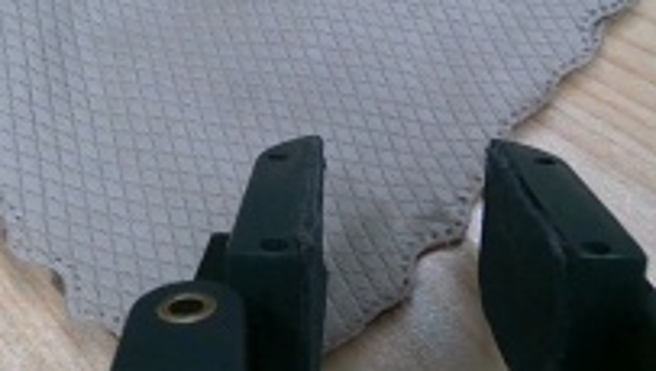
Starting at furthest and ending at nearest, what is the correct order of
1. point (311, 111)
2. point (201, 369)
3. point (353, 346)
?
point (311, 111), point (353, 346), point (201, 369)

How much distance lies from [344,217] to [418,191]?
0.043 feet

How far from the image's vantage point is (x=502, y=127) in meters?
0.122

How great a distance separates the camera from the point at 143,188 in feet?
0.393

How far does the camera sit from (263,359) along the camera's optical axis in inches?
2.87

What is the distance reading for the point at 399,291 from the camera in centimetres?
10.9

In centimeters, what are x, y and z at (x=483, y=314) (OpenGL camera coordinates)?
(2.4, -2.0, -10.7)

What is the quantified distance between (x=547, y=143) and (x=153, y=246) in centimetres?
6.8

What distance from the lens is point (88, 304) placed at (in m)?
0.110

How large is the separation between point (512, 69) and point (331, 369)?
2.50 inches

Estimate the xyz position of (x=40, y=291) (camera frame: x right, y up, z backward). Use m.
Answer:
(-0.045, -0.017, -0.113)

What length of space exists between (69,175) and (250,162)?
0.103ft

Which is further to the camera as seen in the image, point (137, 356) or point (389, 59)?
point (389, 59)

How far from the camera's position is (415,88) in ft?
0.416

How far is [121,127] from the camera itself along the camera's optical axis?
0.414ft

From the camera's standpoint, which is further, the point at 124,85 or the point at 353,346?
the point at 124,85

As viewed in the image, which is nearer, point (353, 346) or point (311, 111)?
point (353, 346)

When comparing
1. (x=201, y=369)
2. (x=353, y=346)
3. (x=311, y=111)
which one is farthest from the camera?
(x=311, y=111)

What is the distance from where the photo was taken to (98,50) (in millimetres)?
134

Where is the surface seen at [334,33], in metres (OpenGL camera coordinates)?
(0.001, 0.029, -0.134)

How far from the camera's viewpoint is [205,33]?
0.135 metres

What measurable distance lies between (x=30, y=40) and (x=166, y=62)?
0.026m
